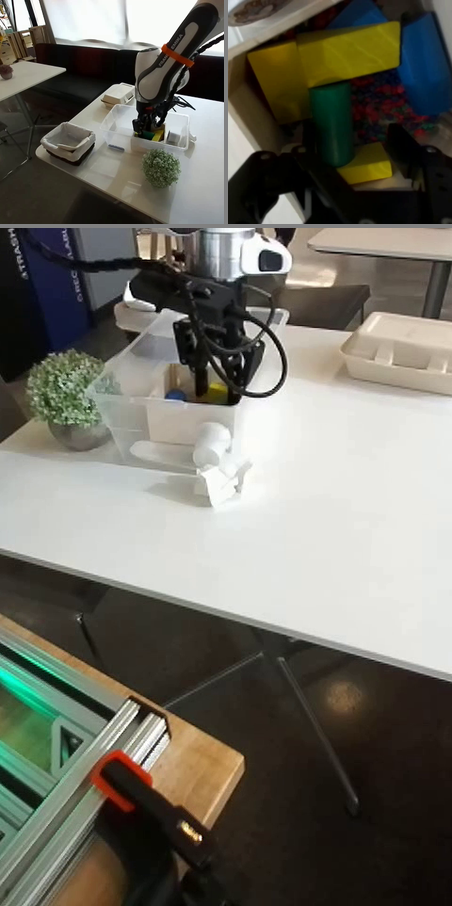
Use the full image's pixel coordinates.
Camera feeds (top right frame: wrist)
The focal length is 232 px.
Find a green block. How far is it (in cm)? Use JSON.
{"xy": [332, 126], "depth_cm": 15.9}
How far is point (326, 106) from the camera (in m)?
0.153
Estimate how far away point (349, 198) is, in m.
0.081
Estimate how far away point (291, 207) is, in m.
0.226
